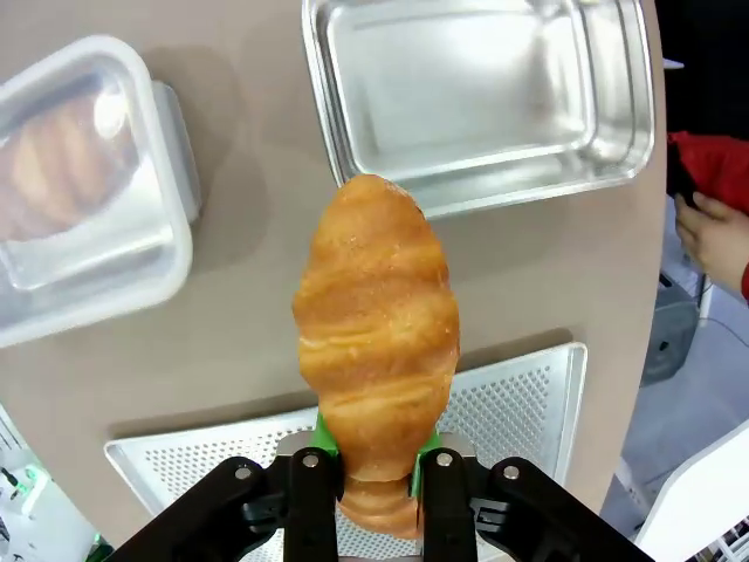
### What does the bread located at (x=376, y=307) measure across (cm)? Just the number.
4.3

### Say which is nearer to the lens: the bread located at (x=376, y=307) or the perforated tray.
bread

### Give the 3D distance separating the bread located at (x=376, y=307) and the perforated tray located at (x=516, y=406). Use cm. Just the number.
27.6

